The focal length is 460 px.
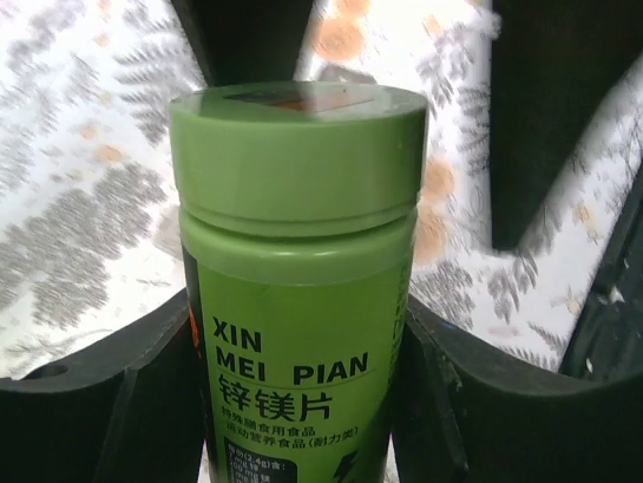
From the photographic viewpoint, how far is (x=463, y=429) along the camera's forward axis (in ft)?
0.23

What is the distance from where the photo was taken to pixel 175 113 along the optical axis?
0.249ft

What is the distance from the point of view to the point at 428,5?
373mm

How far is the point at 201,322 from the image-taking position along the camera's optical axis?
0.302 feet

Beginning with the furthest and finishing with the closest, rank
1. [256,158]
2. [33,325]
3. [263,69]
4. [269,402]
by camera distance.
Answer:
[33,325], [263,69], [269,402], [256,158]

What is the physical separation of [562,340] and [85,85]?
14.73 inches

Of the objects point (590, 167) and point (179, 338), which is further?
point (590, 167)

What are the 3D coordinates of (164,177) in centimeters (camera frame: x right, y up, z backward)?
(-10.9, 4.4, -31.5)

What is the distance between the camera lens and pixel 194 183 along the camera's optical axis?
77 millimetres

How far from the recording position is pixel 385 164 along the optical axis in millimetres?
74

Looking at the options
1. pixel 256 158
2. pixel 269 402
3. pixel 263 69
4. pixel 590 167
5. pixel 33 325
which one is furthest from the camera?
pixel 590 167

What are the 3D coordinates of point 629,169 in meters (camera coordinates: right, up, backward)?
(0.208, 0.049, -0.317)

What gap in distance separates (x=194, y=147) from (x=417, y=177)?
0.129 feet

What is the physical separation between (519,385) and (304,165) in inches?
1.74

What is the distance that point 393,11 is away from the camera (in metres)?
0.37

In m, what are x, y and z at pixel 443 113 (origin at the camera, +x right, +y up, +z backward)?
(0.087, 0.092, -0.334)

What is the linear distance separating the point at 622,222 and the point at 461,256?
0.358ft

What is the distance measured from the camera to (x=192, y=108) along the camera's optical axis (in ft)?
0.26

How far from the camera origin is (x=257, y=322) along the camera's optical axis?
8.2 cm

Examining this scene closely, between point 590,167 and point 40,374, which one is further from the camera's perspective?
point 590,167

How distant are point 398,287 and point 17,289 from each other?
0.29 m

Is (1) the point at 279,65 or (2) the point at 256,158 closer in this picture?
(2) the point at 256,158

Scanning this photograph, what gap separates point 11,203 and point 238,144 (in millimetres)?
312
